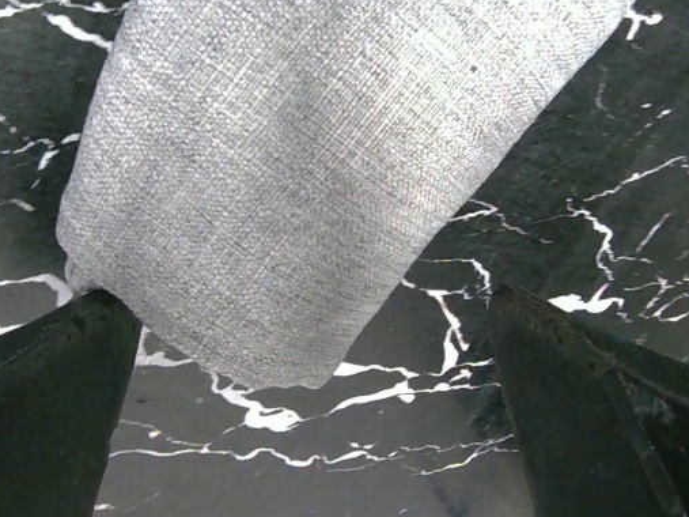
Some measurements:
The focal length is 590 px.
Compute the lateral displacement of the cloth at <366, 22> from the center of the fingertips. Reply in plain English. 1 centimetre to the right.
